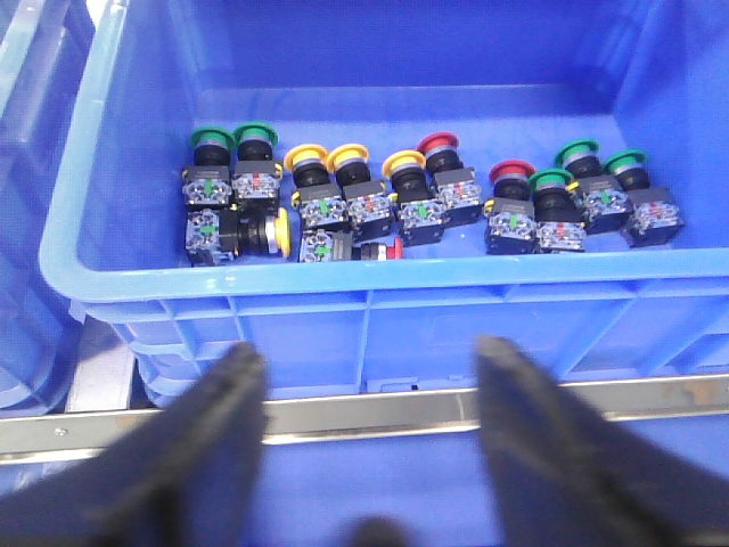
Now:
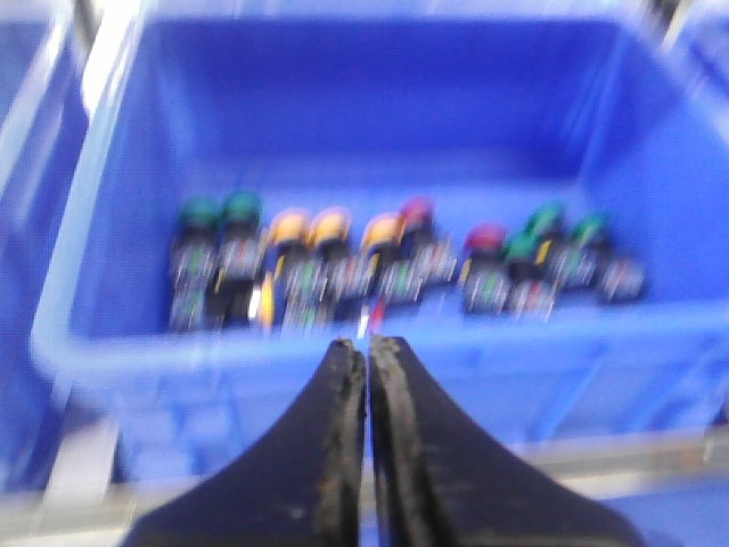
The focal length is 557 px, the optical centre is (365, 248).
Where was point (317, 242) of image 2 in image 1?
[333, 176]
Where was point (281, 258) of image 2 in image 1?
[297, 190]
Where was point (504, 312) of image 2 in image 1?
[528, 249]
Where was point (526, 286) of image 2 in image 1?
[552, 225]
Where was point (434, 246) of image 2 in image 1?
[455, 184]
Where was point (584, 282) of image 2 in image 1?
[614, 221]
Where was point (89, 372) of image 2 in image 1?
[96, 300]
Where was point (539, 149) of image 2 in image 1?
[572, 80]
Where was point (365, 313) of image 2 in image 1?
[382, 251]
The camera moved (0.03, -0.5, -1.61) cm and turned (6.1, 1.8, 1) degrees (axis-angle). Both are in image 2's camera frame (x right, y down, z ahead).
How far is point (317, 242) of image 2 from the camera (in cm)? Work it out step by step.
Same point in image 1: (333, 176)
Lens distortion: small
Corrected for the turn = (333, 176) rotated by (-6.1, -1.8, -1) degrees = (315, 236)
Disparity in y = 236 - 242 = -6 px, too small to triangulate
Estimated depth: about 48.1 cm
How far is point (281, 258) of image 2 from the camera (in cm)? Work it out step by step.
Same point in image 1: (297, 190)
Lens distortion: small
Corrected for the turn = (297, 190) rotated by (-6.1, -1.8, -1) degrees = (279, 251)
Disparity in y = 251 - 258 = -7 px, too small to triangulate
Estimated depth: about 46.9 cm
